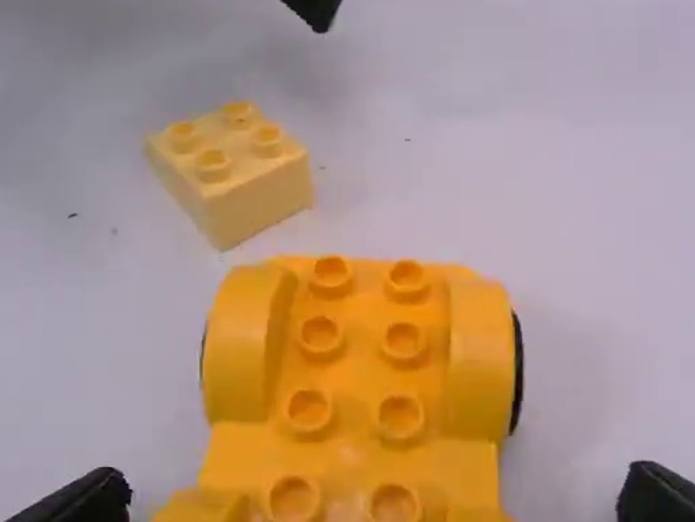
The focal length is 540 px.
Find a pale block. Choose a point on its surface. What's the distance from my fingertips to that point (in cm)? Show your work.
Where the fingertips would meet: at (377, 495), depth ≈ 9.5 cm
Pale block: at (235, 166), depth ≈ 14.3 cm
Ahead = object depth − fingertip depth = 14.3 − 9.5 = 4.8 cm
Right of the fingertips ≈ -3.7 cm
Down from the fingertips ≈ -7.0 cm
Straight-line distance = √(ahead² + right² + down²) = √(4.8² + (-3.7)² + (-7.0)²) = 9.3 cm
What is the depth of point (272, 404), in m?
0.097
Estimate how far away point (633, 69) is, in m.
0.213
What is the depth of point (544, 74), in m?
0.210
